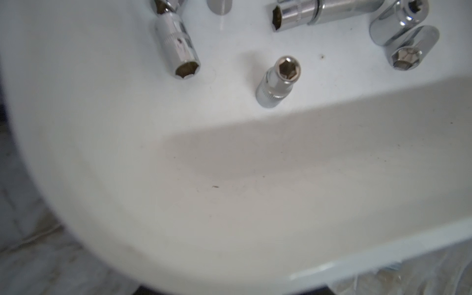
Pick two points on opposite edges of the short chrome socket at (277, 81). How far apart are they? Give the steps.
Physical span ≈ 1.5 cm
Edge pixels: (265, 73), (291, 90)
Apparent span = sqrt((291 - 265)^2 + (90 - 73)^2) = 31 px
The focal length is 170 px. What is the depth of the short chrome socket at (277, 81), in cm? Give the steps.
Distance from the camera = focal length * physical span / apparent span = 170 * 1.5 / 31 = 8.2 cm
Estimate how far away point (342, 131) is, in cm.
10.5
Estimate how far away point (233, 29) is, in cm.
9.8
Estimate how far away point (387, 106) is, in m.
0.110
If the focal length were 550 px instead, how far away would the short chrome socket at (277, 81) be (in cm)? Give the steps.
Distance from the camera = focal length * physical span / apparent span = 550 * 1.5 / 31 = 26.6 cm
